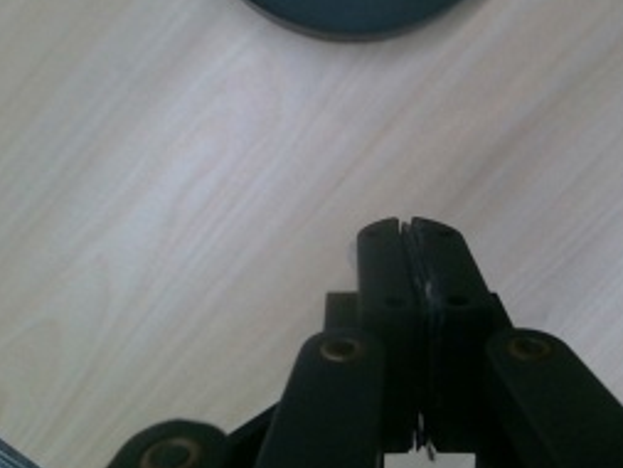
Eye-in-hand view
(1) The surface at (180, 291) is it farther from camera than the surface at (291, 400)? Return a boolean.
Solution: True
(2) what is distance of the surface at (602, 48) to the camera
Reply in plain English.
Solution: The surface at (602, 48) has a depth from the camera of 234 mm.
(3) Checking: how far is the surface at (23, 168) from my camera right now? Reply in plain English.
Solution: The surface at (23, 168) is at a depth of 261 mm.
(4) How far is the surface at (8, 89) from where the picture was taken? Reply in plain English.
Solution: The camera sees the surface at (8, 89) at a depth of 254 mm.
(5) Tell me how far into the scene the surface at (432, 144) sits, measured from the camera. Reply in plain English.
Solution: In camera coordinates, the surface at (432, 144) has a depth of 247 mm.
